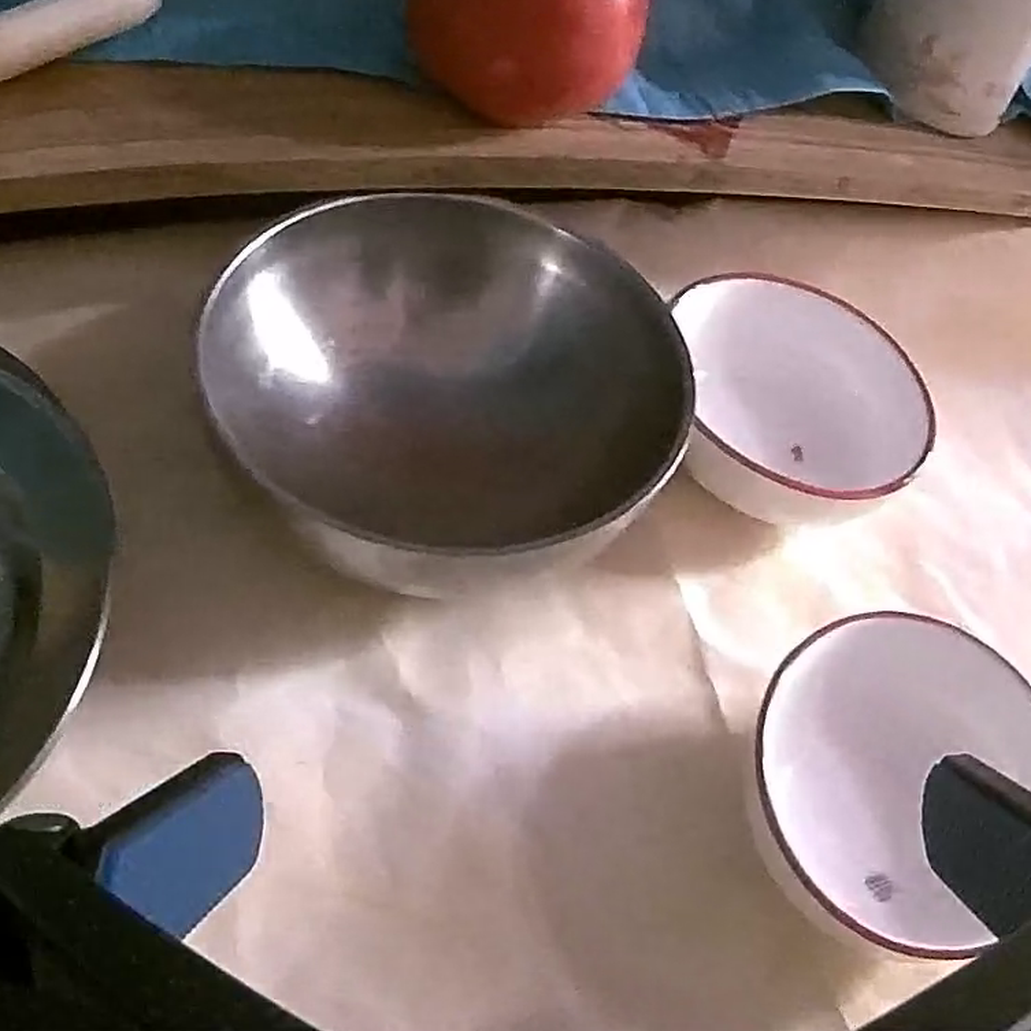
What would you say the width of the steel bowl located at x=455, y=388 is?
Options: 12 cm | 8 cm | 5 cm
12 cm
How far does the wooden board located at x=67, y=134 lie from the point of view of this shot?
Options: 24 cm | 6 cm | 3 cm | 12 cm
24 cm
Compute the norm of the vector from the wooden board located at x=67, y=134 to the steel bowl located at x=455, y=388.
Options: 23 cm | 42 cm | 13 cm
13 cm
